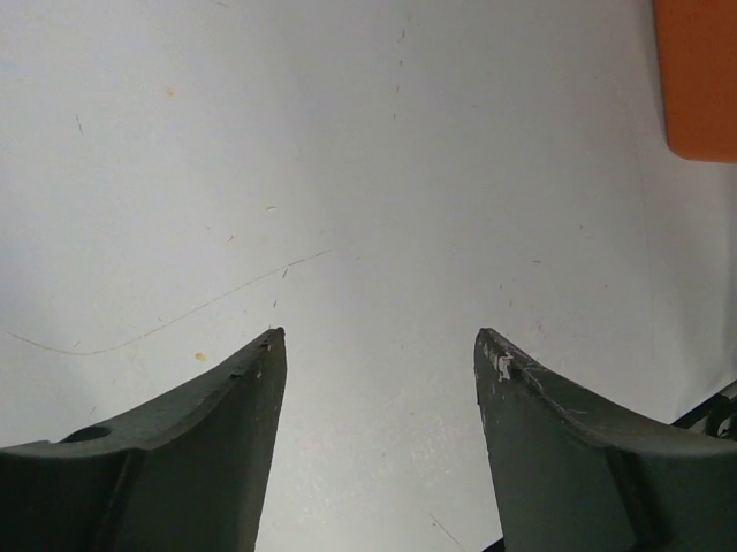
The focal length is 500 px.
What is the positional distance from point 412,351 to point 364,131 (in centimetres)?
15.2

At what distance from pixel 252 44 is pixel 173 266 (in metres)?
0.125

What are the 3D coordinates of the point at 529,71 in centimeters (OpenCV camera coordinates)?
(10.9, -13.8, 33.0)

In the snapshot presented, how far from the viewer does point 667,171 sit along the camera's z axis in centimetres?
40.8

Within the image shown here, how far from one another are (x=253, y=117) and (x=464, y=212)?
15.0 cm

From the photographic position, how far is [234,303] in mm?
289

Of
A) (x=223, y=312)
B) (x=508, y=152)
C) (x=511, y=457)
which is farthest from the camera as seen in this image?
(x=508, y=152)

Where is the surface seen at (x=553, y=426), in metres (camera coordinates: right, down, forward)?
(0.029, 0.024, 0.078)

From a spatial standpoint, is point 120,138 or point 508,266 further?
point 508,266

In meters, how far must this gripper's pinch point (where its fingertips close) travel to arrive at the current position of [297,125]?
0.171

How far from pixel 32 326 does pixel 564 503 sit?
26.6 cm

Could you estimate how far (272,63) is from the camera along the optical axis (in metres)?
0.265

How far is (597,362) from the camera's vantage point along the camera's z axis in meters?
0.432

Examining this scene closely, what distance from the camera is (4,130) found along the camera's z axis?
228 mm

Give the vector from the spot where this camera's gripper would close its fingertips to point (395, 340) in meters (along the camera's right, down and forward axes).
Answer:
(0.016, 0.025, 0.191)

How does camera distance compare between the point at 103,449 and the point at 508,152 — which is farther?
the point at 508,152

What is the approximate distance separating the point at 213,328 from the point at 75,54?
151mm

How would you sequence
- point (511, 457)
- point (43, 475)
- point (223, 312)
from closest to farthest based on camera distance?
point (43, 475), point (511, 457), point (223, 312)

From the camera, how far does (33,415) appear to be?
262mm

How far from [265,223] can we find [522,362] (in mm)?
204

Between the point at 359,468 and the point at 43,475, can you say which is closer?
the point at 43,475

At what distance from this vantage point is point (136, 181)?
0.254m

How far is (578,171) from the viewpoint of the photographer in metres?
0.368

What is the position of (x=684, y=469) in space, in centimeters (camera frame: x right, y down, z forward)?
(2.9, 1.8, 4.4)

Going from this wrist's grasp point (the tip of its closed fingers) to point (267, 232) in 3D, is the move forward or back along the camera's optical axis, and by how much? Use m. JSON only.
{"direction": "forward", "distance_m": 0.138}

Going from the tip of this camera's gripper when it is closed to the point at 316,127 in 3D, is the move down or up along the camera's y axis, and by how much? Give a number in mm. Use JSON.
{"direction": "up", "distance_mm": 104}

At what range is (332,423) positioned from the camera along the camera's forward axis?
0.336 meters
